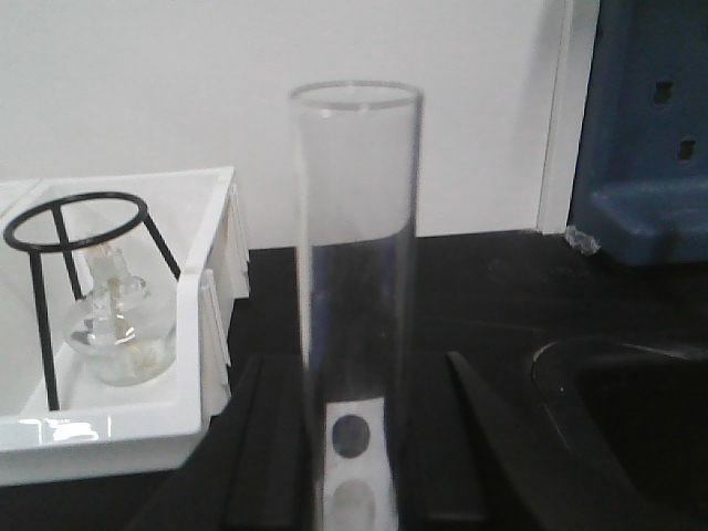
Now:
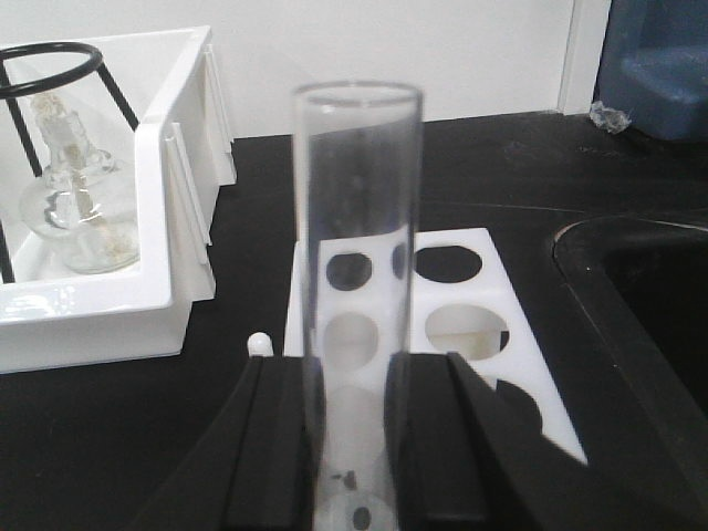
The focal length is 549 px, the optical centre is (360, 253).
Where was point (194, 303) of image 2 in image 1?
[212, 417]
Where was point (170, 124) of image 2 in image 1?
[205, 272]
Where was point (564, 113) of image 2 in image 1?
[543, 232]
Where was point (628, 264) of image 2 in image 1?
[599, 385]
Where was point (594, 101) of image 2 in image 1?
[568, 224]
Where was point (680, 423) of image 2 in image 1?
out of view
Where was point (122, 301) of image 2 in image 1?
[158, 427]
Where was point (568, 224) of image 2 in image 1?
[545, 343]
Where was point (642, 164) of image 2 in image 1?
[611, 286]
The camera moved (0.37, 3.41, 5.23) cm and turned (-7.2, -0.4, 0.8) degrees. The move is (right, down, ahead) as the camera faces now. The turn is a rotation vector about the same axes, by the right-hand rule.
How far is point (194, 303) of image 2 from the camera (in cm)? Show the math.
In image 1: (212, 417)
Lens distortion: small
Corrected for the turn = (212, 417) rotated by (7.2, 0.4, -0.8) degrees = (222, 346)
Disparity in y = 346 - 303 = 43 px
Pixels from centre = 346 - 253 = 93 px
Depth = (focal length × move down - pixels from centre × move ahead) / disparity = (549 × 3.41 - 93 × 5.23) / 43 = (1872.09 - 486.39) / 43 = 1385.7 / 43 = 32.2 cm
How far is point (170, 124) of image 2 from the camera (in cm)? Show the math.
In image 1: (205, 272)
Lens distortion: small
Corrected for the turn = (205, 272) rotated by (7.2, 0.4, -0.8) degrees = (208, 205)
Disparity in y = 205 - 124 = 81 px
Pixels from centre = 205 - 253 = -48 px
Depth = (focal length × move down - pixels from centre × move ahead) / disparity = (549 × 3.41 - (-48) × 5.23) / 81 = (1872.09 - (-251.04)) / 81 = 2123.13 / 81 = 26.2 cm
